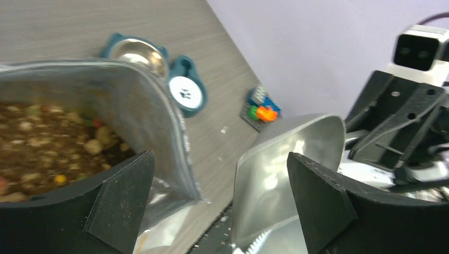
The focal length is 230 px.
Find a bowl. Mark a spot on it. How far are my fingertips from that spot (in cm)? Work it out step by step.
Where the fingertips would meet: pixel (219, 156), depth ≈ 14.9 cm
Bowl: pixel (131, 50), depth ≈ 48.7 cm
Ahead = object depth − fingertip depth = 48.7 − 14.9 = 33.8 cm
Right of the fingertips ≈ -19.5 cm
Down from the fingertips ≈ -18.3 cm
Distance = √(ahead² + right² + down²) = √(33.8² + (-19.5)² + (-18.3)²) = 43.1 cm
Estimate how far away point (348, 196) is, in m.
0.079
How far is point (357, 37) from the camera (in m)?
0.642
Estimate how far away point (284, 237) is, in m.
0.629
